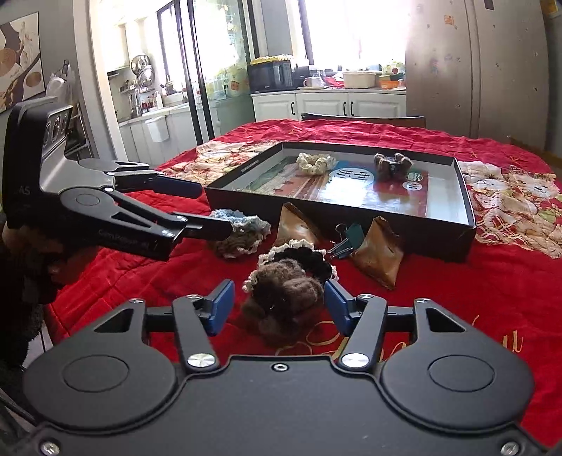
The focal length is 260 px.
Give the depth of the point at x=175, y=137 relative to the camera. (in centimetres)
273.9
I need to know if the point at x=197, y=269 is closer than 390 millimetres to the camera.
yes
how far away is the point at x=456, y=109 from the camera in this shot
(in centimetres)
109.0
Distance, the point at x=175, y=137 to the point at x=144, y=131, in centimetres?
72.9
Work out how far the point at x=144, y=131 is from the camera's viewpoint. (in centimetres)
303.7
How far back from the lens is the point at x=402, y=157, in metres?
0.354
